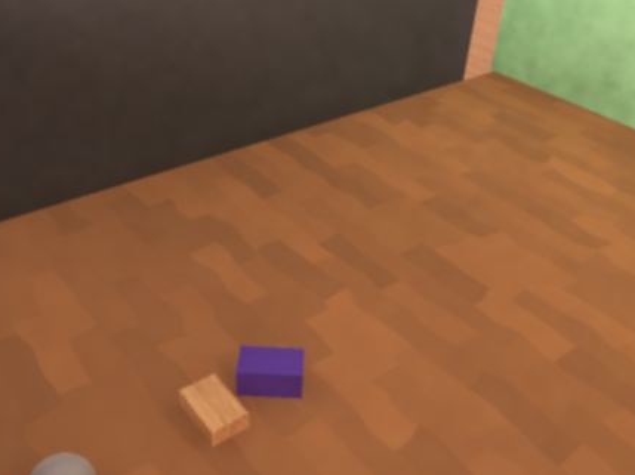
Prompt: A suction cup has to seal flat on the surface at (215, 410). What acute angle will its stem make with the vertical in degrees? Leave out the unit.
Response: 0

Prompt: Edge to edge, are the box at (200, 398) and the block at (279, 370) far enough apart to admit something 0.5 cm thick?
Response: yes

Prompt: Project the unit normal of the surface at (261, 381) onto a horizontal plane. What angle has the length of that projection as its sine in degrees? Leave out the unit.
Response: 88

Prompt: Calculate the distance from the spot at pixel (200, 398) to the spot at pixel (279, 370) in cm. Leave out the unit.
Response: 7.5

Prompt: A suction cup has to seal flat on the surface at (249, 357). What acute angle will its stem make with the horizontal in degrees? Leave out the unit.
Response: 90

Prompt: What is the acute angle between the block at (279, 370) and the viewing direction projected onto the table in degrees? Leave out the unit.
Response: 89

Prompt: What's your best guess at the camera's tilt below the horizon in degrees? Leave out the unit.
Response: 35

